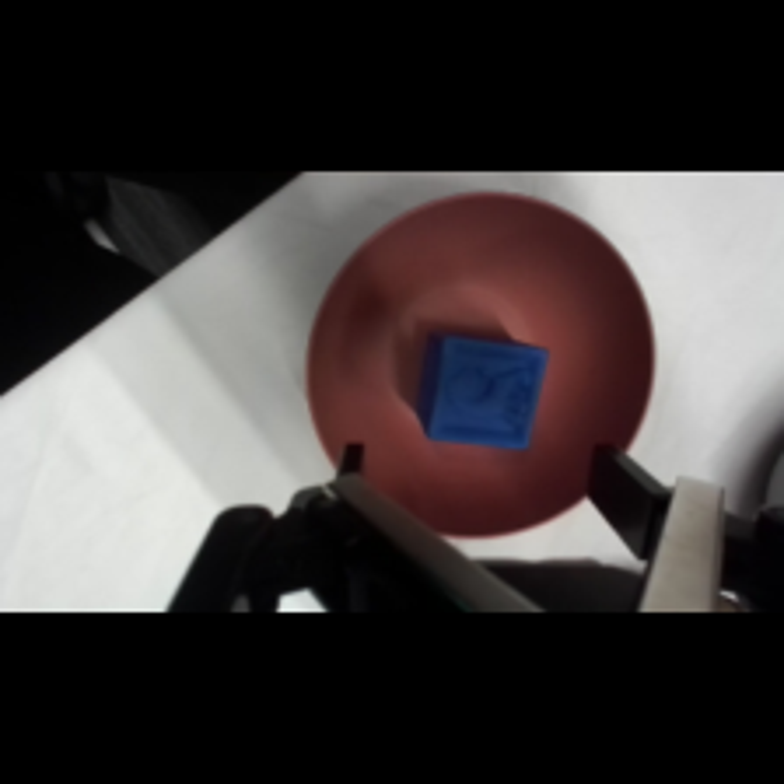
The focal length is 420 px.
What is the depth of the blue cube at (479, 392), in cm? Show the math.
True size: about 5.3 cm
Endpoints: (472, 442), (488, 342)
Size in the image = sqrt((488 - 472)^2 + (442 - 342)^2) = 101 px
Depth = focal length * true size / size in the image = 420 * 5.3 / 101 = 22.0 cm
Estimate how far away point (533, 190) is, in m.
0.247
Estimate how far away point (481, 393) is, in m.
0.217
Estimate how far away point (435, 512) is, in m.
0.234
